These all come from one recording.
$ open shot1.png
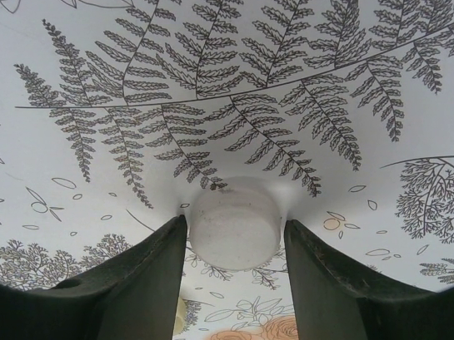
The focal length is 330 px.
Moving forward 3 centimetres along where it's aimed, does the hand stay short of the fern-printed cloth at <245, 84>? No
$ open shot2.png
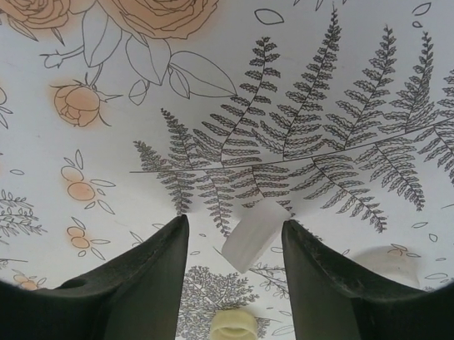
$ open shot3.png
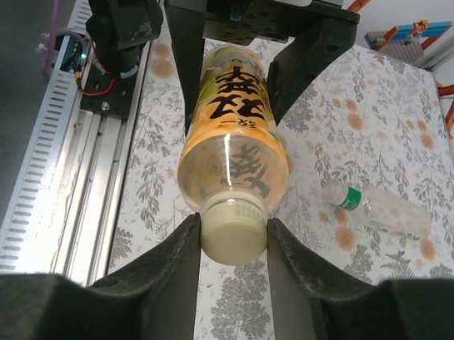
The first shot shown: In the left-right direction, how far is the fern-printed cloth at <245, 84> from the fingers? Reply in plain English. About 0.4 centimetres to the right, I think.
